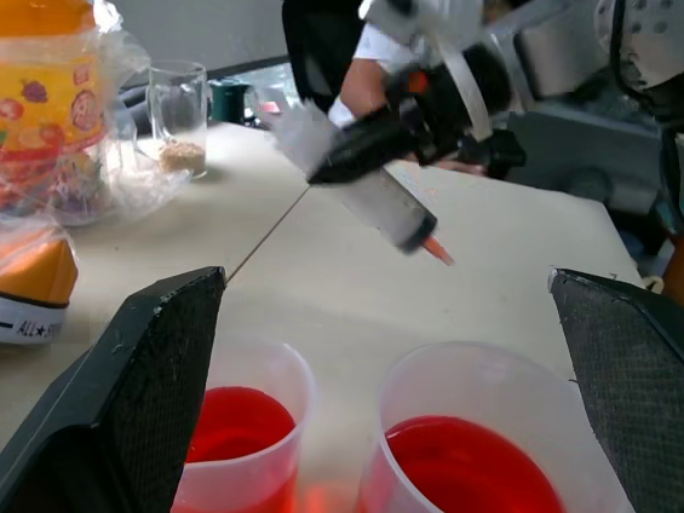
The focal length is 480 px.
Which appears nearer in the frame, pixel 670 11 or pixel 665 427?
pixel 665 427

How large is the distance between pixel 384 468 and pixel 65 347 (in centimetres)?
24.5

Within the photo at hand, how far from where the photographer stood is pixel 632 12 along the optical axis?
24.6 cm

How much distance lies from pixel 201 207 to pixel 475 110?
32.7cm

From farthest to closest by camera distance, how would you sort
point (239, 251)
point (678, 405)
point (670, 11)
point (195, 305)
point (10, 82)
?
1. point (239, 251)
2. point (10, 82)
3. point (670, 11)
4. point (195, 305)
5. point (678, 405)

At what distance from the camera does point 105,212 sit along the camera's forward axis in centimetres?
45.8

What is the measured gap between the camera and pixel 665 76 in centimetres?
26.0

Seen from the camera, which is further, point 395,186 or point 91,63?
point 91,63

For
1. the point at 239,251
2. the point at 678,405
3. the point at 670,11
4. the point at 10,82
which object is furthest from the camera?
the point at 239,251

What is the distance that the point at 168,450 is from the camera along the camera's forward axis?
2.80 inches

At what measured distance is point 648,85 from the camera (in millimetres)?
267

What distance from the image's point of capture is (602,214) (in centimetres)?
63.5

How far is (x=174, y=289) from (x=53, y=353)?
288 mm

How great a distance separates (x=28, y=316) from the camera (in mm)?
280

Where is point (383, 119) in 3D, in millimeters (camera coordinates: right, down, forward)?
(23, -78, 269)

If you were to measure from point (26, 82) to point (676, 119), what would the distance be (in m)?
0.442

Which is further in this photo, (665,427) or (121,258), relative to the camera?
(121,258)

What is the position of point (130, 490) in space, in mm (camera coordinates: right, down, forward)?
(-27, 30, 61)

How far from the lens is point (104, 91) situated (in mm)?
416

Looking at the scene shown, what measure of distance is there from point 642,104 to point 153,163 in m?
0.445

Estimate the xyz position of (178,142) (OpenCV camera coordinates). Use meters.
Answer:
(-0.188, -0.132, 0.550)

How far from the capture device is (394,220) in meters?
0.292
